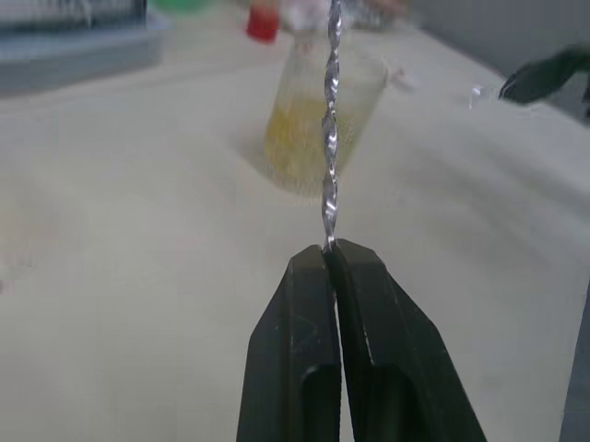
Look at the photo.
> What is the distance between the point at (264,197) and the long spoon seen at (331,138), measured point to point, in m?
0.179 m
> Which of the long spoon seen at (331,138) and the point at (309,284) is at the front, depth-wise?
the point at (309,284)
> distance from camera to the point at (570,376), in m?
0.241 m
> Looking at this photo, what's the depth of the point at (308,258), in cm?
8.0 cm
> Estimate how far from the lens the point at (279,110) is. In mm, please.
245 mm
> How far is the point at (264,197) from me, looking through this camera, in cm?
28.2 cm
